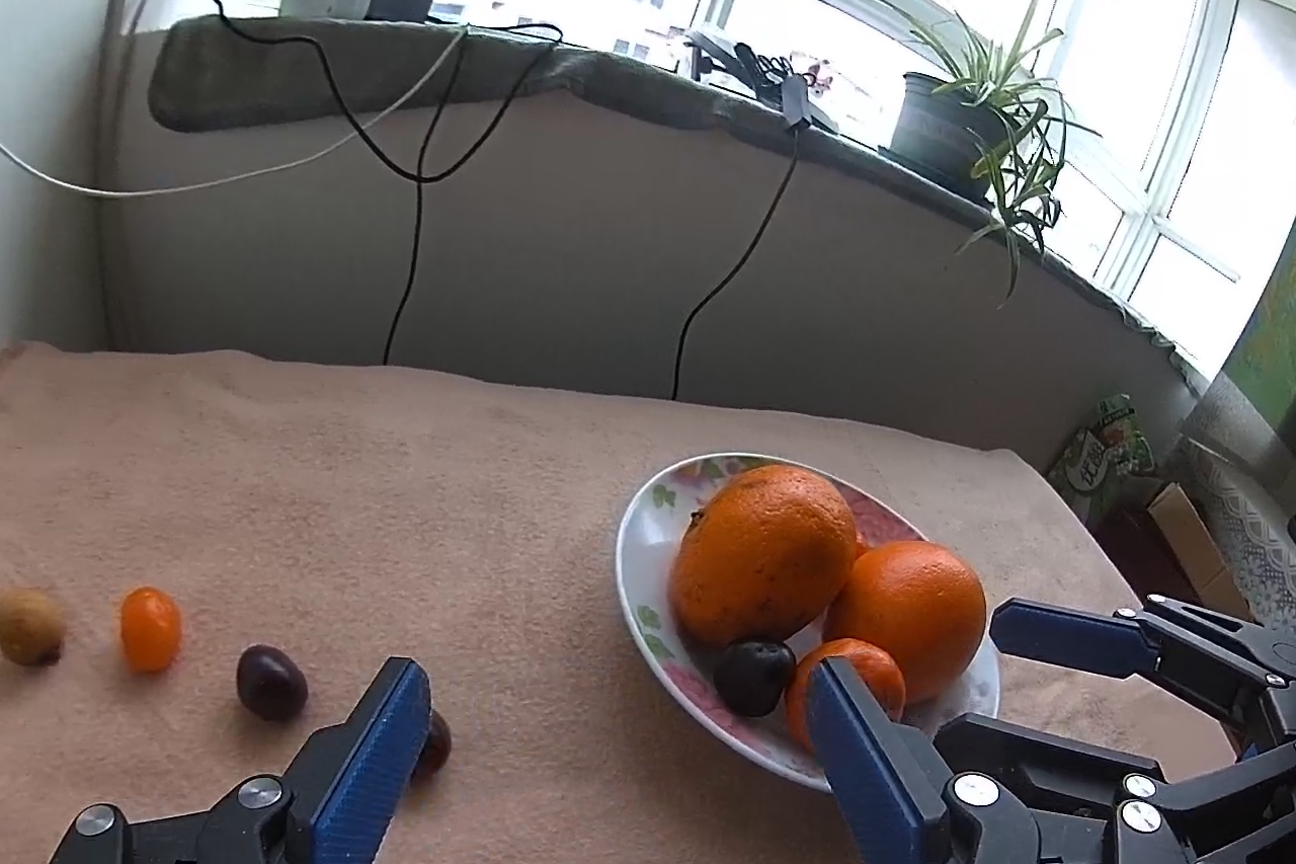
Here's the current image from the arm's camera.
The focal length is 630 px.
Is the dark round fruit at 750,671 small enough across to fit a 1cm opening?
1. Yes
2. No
2
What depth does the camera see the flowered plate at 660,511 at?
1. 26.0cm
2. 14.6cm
1
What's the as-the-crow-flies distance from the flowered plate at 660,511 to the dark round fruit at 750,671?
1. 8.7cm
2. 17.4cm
1
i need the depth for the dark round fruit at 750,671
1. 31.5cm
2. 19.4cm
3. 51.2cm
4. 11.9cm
2
